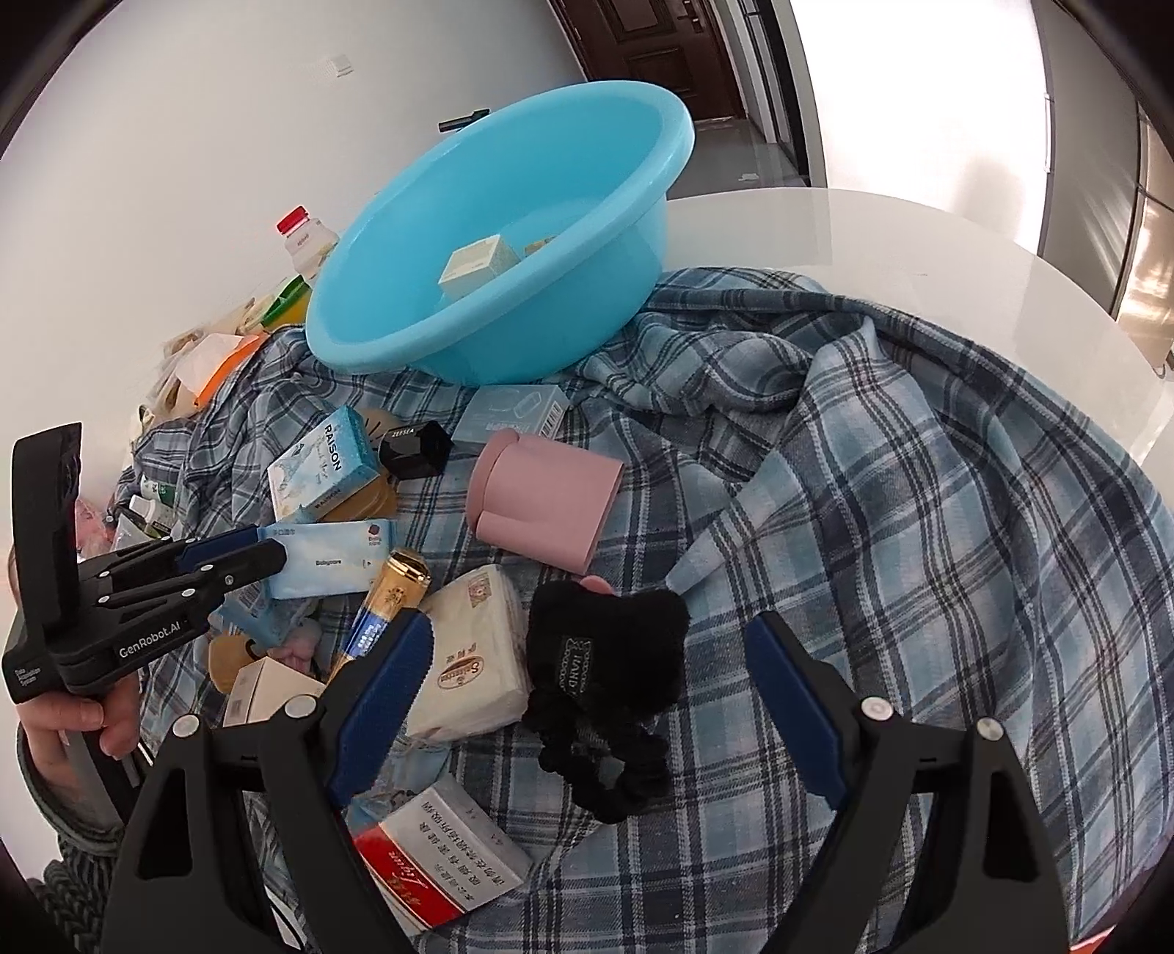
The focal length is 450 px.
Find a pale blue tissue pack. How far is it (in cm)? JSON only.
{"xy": [334, 561], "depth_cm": 22.1}
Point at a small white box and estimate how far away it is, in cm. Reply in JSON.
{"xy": [476, 266], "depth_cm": 31.3}
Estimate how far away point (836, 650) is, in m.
0.155
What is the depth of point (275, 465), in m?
0.283
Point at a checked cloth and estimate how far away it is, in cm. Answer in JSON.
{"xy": [917, 528], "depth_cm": 14.8}
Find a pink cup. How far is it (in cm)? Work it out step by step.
Location: (542, 507)
Edge pixels: (471, 474), (605, 520)
Size in the image = √((605 − 471)² + (520 − 474)²) = 142 px
Physical size ≈ 6.9 cm
Depth = focal length × physical size ÷ size in the image = 450 × 6.9 ÷ 142 = 21.9 cm
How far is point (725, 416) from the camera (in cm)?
22.2
